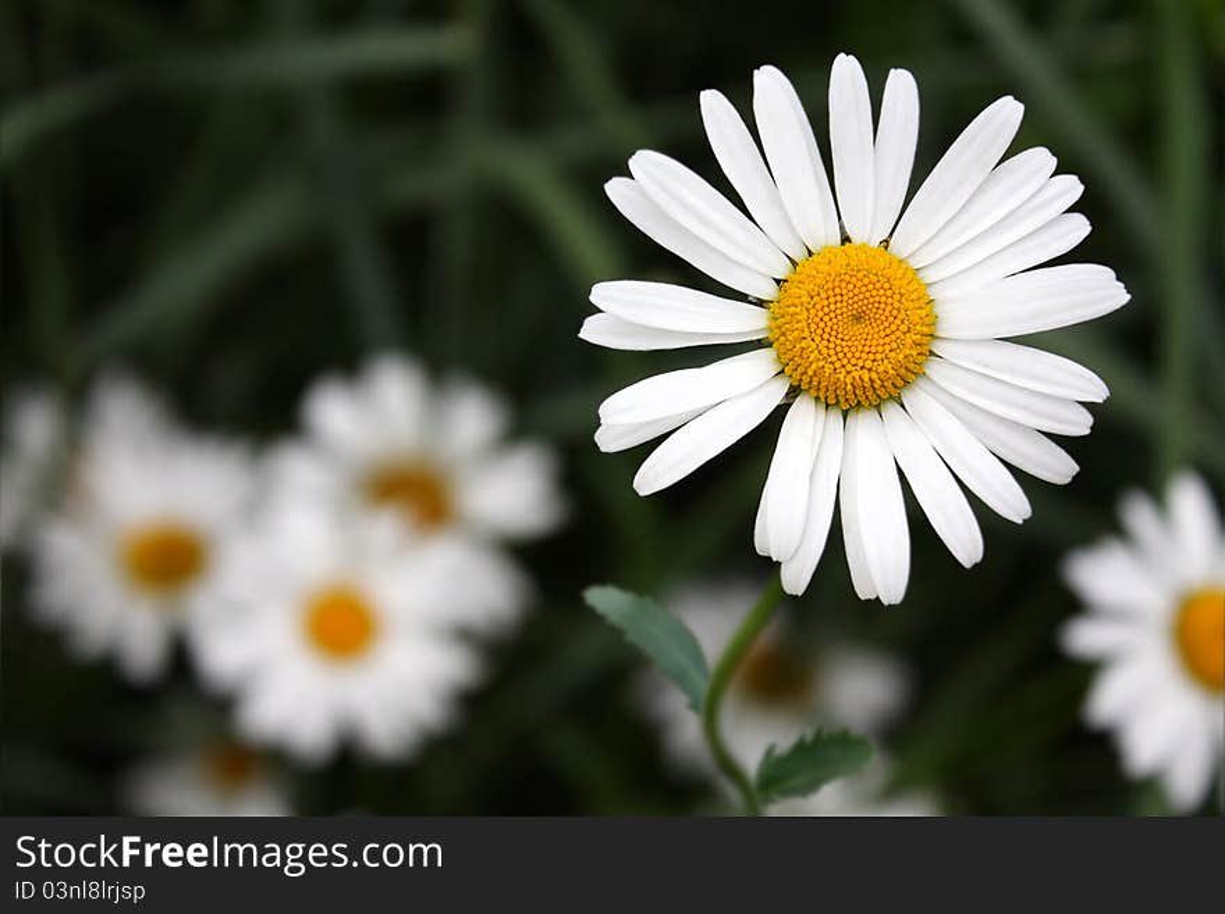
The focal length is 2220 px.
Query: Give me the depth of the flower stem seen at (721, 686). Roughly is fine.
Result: 8in
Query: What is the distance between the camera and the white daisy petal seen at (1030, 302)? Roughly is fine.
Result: 8in
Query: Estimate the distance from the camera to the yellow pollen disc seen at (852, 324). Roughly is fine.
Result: 8in
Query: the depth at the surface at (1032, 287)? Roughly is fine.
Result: 8in
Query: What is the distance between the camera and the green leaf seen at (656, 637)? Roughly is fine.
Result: 8in
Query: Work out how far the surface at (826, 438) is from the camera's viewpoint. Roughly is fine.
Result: 8in
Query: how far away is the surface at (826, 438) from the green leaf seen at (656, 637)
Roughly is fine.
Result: 1in
